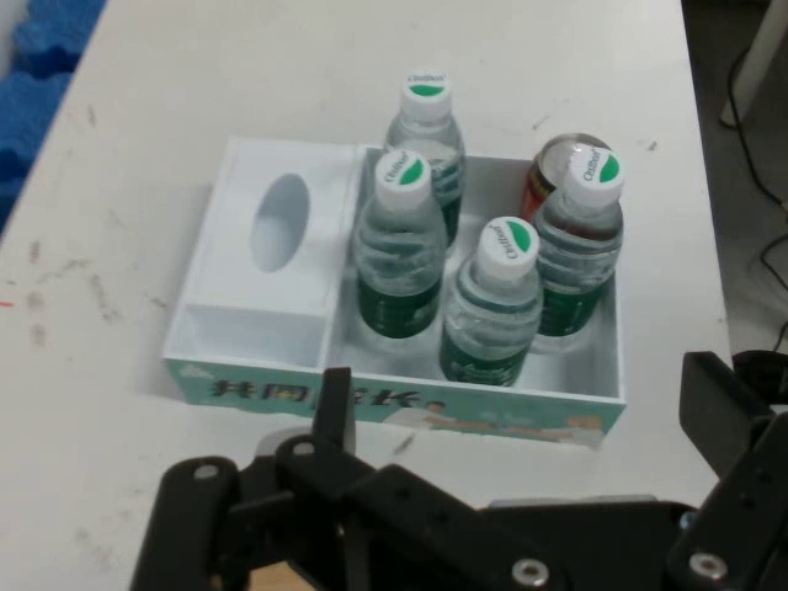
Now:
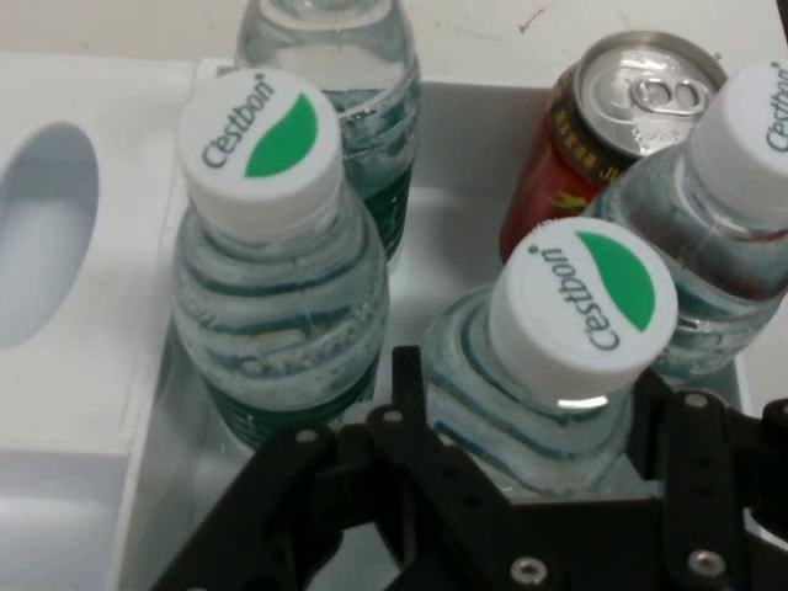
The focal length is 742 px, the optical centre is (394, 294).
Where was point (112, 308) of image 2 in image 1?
[318, 256]
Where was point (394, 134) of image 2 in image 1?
[451, 178]
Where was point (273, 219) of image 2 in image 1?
[406, 200]
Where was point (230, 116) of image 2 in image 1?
[393, 165]
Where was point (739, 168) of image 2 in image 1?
[575, 187]
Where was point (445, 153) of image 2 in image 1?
[481, 194]
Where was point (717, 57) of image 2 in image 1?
[653, 145]
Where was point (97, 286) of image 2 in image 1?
[311, 246]
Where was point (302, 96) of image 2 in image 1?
[417, 159]
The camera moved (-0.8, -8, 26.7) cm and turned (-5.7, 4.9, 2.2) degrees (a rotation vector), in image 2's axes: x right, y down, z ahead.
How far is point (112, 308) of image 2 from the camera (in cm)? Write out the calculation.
Match in image 1: (318, 256)
Lens distortion: small
With the camera's turn undone = (318, 256) rotated by (5.7, -4.9, -2.2) degrees = (249, 185)
Shift in x = 249 - 112 = 137 px
Pixels from centre = 249 - 394 = -145 px
Depth = (focal length × move right - pixels from centre × move ahead) / shift = (742 × (-0.8) - (-145) × 26.7) / 137 = (-593.6 - (-3871.5)) / 137 = 3277.9 / 137 = 23.9 cm
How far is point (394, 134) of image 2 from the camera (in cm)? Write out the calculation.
Match in image 1: (451, 178)
Lens distortion: small
With the camera's turn undone = (451, 178) rotated by (5.7, -4.9, -2.2) degrees = (382, 100)
Shift in y = 100 - 134 = -34 px
Pixels from centre = 100 - 294 = -194 px
Depth = (focal length × move down - pixels from centre × move ahead) / shift = (742 × (-8) - (-194) × 26.7) / (-34) = (-5936 - (-5179.8)) / (-34) = -756.2 / (-34) = 22.2 cm
